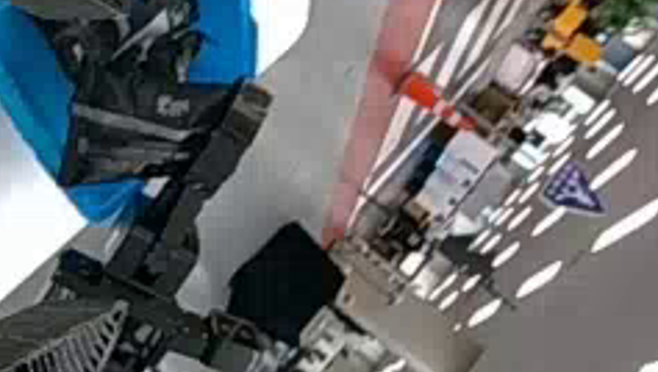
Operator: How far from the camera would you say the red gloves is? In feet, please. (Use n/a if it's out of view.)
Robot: n/a
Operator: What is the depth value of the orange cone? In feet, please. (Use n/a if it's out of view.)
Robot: Around 17 ft
